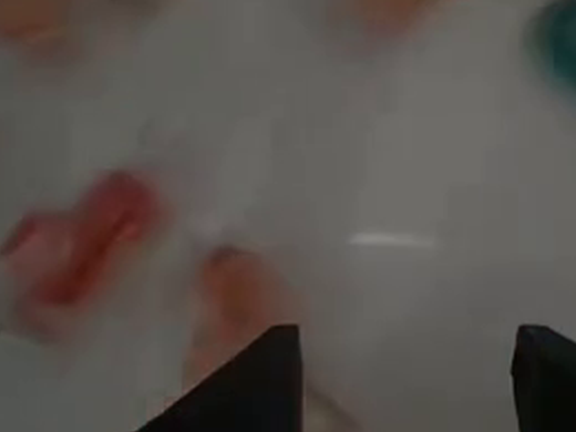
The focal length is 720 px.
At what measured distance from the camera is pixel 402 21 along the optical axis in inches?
7.49

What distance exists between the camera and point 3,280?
207mm

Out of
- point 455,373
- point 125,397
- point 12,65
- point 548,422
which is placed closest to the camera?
point 548,422

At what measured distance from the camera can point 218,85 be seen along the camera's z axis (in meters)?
0.201

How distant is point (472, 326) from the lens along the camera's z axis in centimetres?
17.3

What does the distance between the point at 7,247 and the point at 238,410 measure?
0.496 ft

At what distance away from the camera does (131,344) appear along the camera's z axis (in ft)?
0.639

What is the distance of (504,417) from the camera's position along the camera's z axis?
0.168 m

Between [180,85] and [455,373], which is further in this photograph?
[180,85]

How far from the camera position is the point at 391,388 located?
0.577 ft

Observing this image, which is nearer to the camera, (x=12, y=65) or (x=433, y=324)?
(x=433, y=324)

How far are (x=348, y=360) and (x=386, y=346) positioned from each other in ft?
0.033

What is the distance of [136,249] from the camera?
19.8 cm

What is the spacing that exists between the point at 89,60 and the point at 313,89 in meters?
0.066

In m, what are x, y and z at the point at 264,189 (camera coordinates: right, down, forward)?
(-0.006, -0.007, 0.193)

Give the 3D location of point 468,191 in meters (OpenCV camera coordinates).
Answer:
(0.046, -0.006, 0.179)

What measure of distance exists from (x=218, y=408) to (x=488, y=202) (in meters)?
0.118

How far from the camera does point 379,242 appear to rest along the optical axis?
18.3cm

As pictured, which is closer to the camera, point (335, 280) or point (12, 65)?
point (335, 280)

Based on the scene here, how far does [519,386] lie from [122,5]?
160 millimetres

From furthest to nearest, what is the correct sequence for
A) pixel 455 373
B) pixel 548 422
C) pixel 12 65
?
pixel 12 65
pixel 455 373
pixel 548 422

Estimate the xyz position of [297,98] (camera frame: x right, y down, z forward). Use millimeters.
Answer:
(3, -31, 195)

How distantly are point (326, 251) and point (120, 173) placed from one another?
6.2cm
